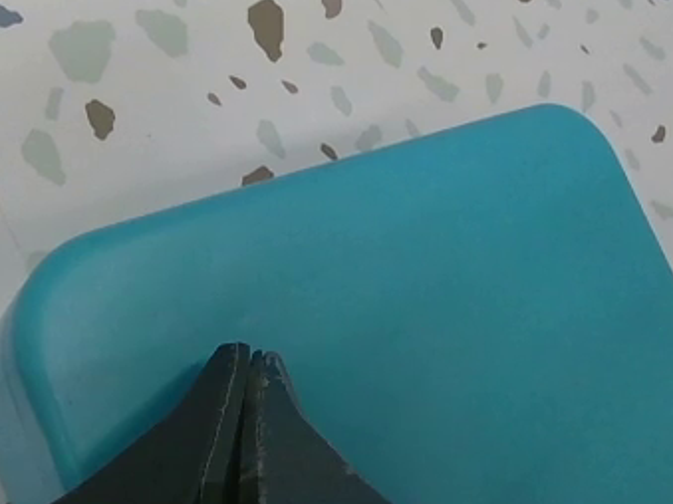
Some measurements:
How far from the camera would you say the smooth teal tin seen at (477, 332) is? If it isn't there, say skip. Roughly 0.178 m
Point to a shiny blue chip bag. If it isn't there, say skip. skip
